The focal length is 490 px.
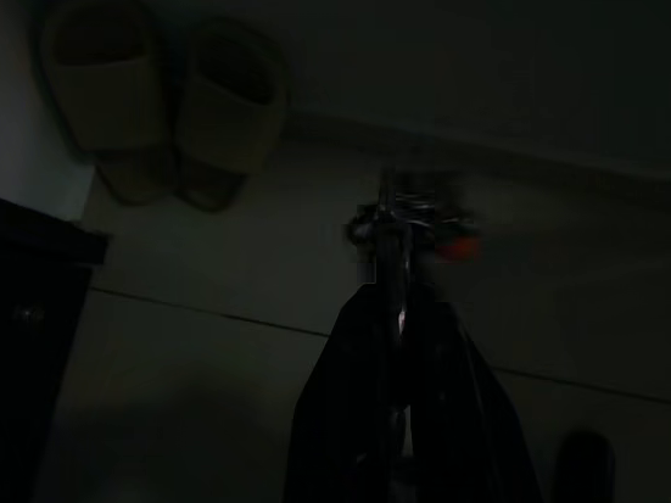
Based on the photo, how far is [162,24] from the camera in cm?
51.7

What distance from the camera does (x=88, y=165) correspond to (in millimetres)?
634

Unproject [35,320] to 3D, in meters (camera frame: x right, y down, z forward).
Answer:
(-0.352, 0.082, 0.586)

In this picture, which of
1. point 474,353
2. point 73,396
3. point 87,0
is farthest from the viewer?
point 73,396

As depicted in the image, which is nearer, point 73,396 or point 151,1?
point 151,1

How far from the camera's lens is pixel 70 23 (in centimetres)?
48.2

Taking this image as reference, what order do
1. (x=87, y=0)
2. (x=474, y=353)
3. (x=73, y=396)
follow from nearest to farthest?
1. (x=474, y=353)
2. (x=87, y=0)
3. (x=73, y=396)

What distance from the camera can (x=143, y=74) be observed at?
0.51 m

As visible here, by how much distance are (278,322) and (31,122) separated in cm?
37.9

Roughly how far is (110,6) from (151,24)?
41 millimetres

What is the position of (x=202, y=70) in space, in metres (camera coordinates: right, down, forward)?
(-0.139, -0.191, 0.515)

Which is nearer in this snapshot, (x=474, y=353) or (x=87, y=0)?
(x=474, y=353)

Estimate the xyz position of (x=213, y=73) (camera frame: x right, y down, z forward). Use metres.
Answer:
(-0.128, -0.188, 0.518)

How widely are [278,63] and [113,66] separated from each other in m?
0.17

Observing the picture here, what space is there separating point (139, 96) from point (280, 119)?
15.1 cm

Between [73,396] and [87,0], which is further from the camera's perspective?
[73,396]

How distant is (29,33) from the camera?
499 mm

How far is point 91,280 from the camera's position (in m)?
0.69

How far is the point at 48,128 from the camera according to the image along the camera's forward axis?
56.2cm

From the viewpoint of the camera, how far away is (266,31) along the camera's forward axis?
504mm

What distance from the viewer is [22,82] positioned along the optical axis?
19.93 inches

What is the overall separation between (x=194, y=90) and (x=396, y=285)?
0.49 m

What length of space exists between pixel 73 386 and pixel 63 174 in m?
0.29
